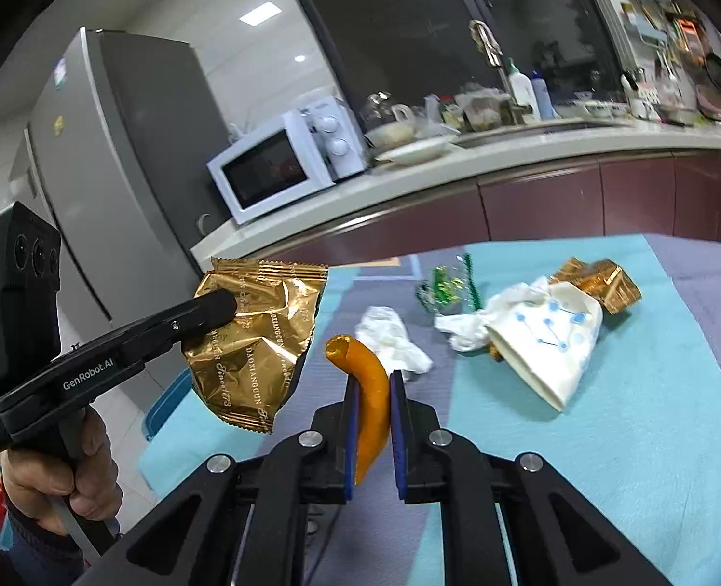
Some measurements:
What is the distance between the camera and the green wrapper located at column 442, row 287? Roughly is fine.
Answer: It's about 29 centimetres away.
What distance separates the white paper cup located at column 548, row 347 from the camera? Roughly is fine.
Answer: I'd estimate 17 centimetres.
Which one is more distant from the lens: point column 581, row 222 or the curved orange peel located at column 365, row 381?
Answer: The more distant is point column 581, row 222.
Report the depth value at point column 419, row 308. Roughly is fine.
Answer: That's 32 centimetres.
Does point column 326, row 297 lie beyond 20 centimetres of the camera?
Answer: Yes.
